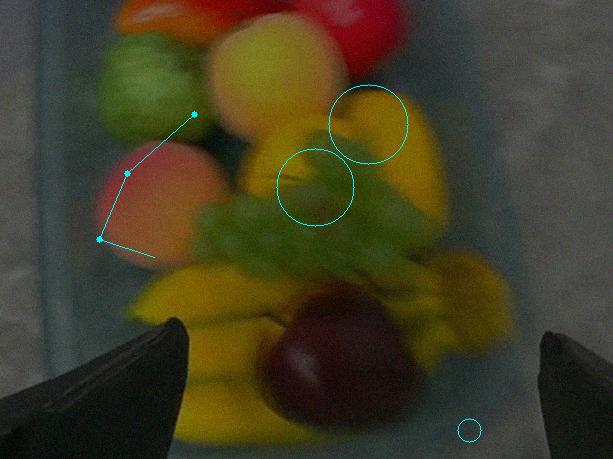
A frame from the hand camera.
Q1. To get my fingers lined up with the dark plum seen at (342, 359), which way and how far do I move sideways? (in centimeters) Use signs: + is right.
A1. -1.6

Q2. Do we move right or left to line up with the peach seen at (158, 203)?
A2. left

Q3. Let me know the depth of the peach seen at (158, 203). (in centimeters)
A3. 35.3

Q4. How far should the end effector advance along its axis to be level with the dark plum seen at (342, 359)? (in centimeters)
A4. 8.1

